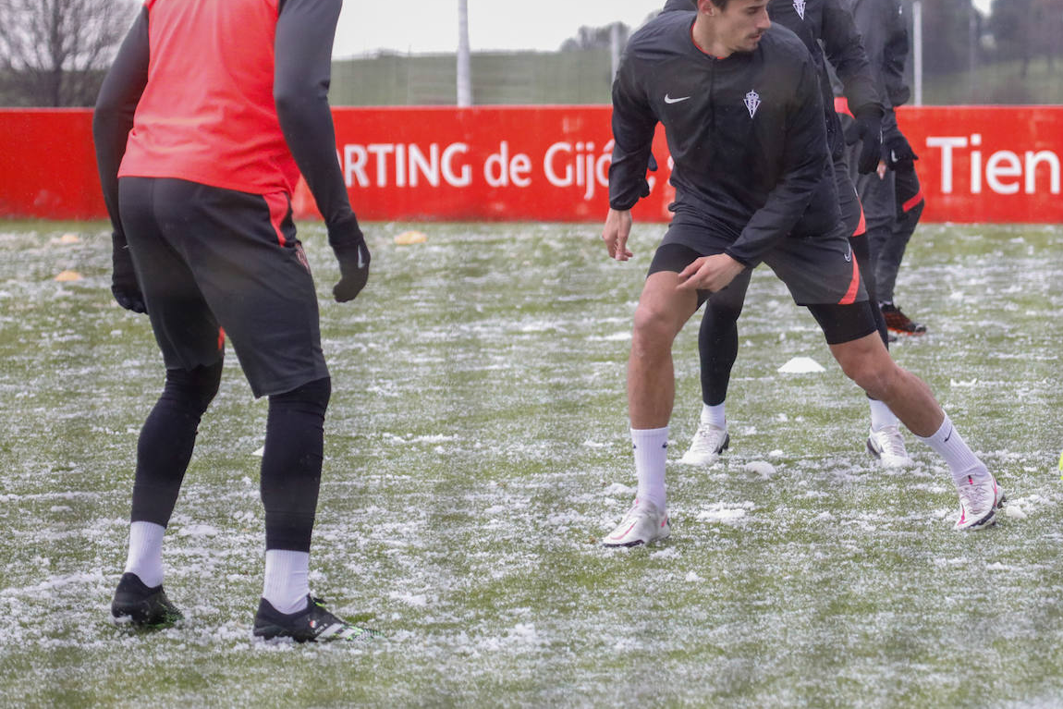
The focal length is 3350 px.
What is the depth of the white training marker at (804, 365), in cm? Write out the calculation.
Edge pixels: (777, 369), (825, 369)
Real span across the line of sight ≈ 20.7 cm
Span in the image = 825 - 777 = 48 px
Depth = focal length · real span / span in the image = 3350 · 20.7 / 48 = 1444.7 cm
